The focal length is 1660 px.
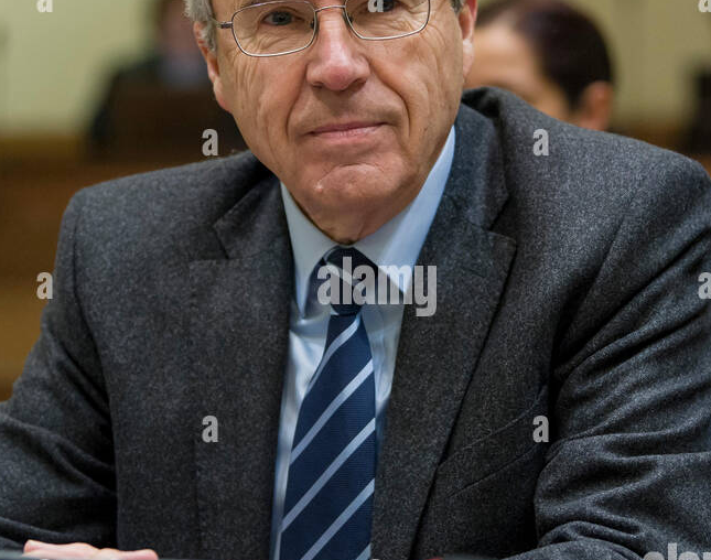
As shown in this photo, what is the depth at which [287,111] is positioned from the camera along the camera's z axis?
1.64 meters

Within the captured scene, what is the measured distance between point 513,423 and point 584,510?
16cm

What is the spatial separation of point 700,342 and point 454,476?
261 millimetres

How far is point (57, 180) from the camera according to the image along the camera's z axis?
21.6 feet

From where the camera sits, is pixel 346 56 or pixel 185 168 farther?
pixel 185 168

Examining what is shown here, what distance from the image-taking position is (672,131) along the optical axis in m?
7.25

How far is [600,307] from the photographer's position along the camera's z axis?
1.54 m

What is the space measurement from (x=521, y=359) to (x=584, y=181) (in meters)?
0.20

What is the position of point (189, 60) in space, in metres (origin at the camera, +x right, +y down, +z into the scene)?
(-0.66, -0.87, 6.67)

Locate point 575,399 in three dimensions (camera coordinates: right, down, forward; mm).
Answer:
(203, 110, 1525)

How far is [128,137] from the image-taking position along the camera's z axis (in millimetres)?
6347

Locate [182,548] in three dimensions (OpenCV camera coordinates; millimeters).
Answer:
(-174, 270, 1664)

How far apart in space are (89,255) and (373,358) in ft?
1.14

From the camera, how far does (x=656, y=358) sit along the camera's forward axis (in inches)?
59.2

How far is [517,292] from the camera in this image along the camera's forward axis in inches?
62.2

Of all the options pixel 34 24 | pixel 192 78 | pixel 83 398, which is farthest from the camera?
pixel 34 24

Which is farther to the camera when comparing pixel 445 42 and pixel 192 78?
pixel 192 78

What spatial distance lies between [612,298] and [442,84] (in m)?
0.28

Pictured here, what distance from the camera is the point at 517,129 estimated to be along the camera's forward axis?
1.73 metres

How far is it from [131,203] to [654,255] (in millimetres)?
599

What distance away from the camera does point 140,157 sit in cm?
627

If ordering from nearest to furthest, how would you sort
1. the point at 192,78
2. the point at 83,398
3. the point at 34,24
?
the point at 83,398 < the point at 192,78 < the point at 34,24

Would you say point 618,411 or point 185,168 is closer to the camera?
point 618,411
